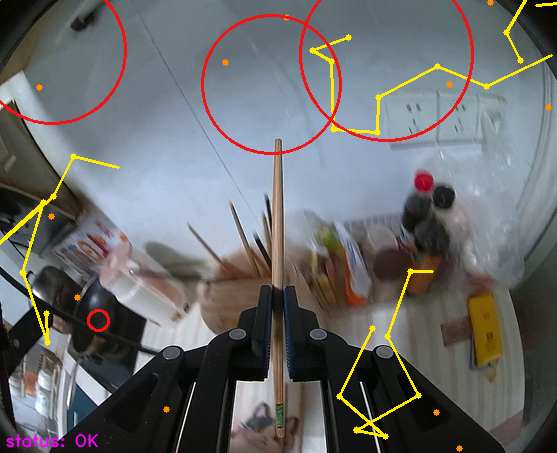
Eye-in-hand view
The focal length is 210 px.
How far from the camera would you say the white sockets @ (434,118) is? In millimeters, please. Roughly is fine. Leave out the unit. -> 220
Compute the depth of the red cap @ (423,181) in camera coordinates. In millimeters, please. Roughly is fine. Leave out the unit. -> 254
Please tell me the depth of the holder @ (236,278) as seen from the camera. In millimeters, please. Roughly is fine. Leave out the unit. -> 293
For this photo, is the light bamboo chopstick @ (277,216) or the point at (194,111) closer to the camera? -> light bamboo chopstick @ (277,216)
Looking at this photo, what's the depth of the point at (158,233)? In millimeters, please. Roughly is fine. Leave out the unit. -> 485
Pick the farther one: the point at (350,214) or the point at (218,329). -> point at (350,214)
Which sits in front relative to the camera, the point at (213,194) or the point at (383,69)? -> point at (383,69)
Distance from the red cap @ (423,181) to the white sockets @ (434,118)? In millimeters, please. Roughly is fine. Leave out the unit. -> 104
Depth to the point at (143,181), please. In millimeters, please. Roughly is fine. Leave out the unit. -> 357
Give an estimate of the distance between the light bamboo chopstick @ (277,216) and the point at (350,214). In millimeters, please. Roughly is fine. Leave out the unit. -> 303
